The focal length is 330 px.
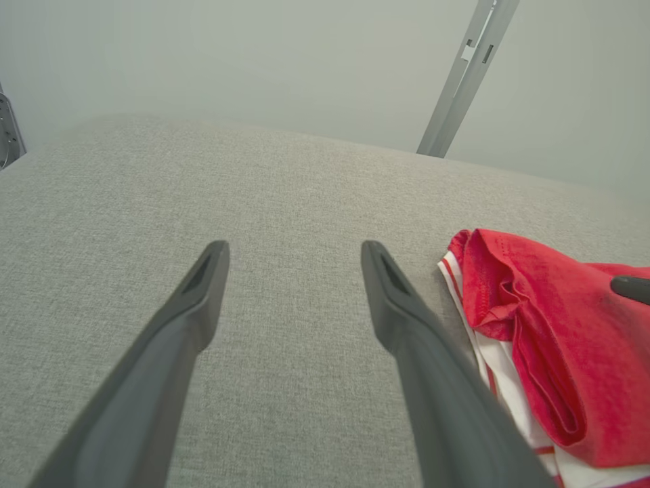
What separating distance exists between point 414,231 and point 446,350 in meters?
0.248

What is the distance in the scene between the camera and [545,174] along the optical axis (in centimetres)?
86.2

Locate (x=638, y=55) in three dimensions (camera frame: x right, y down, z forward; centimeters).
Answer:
(63.8, -38.4, 69.0)

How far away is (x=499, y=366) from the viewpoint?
21.7cm

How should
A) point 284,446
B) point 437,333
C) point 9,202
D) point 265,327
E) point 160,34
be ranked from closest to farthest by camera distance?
1. point 437,333
2. point 284,446
3. point 265,327
4. point 9,202
5. point 160,34

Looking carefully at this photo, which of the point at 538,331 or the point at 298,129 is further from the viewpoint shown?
the point at 298,129

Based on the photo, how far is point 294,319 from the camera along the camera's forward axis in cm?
21.3

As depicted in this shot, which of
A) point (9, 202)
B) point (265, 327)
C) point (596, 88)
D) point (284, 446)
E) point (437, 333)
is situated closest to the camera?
point (437, 333)

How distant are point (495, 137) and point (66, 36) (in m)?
0.948

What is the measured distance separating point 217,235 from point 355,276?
111 millimetres

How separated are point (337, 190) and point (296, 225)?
78mm

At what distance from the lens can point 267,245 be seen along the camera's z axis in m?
0.256

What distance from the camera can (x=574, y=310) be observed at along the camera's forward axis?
21.9 cm

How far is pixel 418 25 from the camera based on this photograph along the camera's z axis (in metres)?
0.626

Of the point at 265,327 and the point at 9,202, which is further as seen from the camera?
the point at 9,202

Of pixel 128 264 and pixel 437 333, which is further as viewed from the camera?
pixel 128 264

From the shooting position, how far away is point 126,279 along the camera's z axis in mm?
205

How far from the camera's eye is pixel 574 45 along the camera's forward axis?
2.209 ft

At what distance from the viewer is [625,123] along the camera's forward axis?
30.86 inches

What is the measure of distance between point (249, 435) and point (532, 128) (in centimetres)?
87.8

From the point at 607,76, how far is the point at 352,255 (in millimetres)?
809

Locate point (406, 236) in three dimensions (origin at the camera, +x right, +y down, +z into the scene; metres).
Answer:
(0.072, -0.007, 0.303)

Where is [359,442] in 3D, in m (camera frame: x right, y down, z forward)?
(0.018, 0.103, 0.176)
